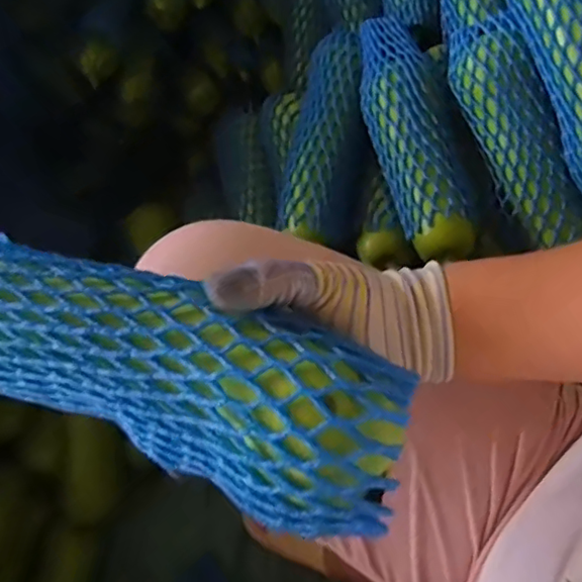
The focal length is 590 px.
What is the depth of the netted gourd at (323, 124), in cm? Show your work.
Edge pixels: (354, 33), (308, 239)
Real size ≈ 21.5 cm
Apparent size = √((354 − 308)² + (239 − 33)²) = 211 px
Depth = focal length × real size ÷ apparent size = 590 × 21.5 ÷ 211 = 60.1 cm
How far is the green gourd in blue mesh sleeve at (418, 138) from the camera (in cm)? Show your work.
Edge pixels: (372, 18), (454, 257)
Real size ≈ 24.1 cm
Apparent size = √((454 − 372)² + (257 − 18)²) = 253 px
Depth = focal length × real size ÷ apparent size = 590 × 24.1 ÷ 253 = 56.2 cm
